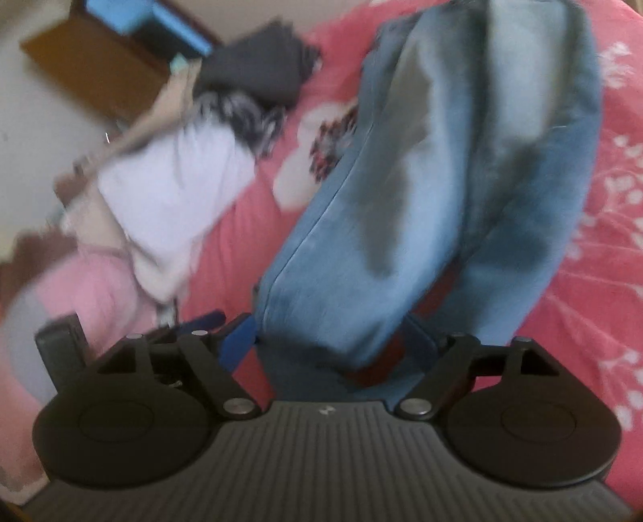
<question>From where this photo was taken, how far away is point (167, 50), in mm?</question>
<answer>About 1640 millimeters.</answer>
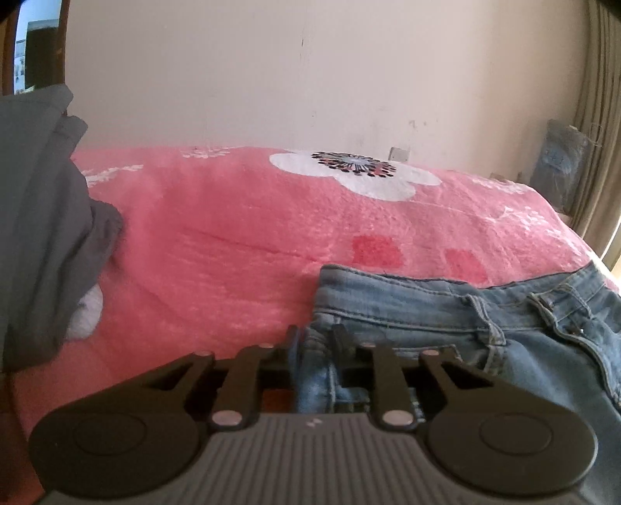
<question>From where this photo was taken, how far away is point (239, 278), in mm?</question>
<answer>About 188 millimeters.</answer>
